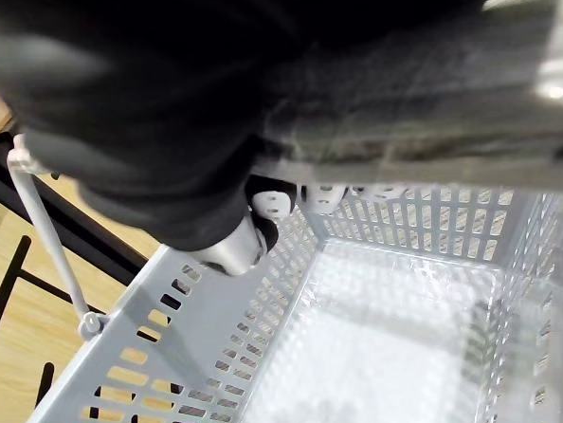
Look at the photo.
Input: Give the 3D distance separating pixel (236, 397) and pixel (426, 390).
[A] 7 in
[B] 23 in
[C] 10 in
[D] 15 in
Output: [A]
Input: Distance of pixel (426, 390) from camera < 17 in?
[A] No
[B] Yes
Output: [B]
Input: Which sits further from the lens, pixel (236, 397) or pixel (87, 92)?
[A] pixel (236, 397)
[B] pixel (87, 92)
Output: [A]
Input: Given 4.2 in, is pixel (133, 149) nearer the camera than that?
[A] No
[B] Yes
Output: [B]
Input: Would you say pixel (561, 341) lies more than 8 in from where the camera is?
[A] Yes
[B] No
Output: [B]
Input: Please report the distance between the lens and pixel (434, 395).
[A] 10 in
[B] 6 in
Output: [A]
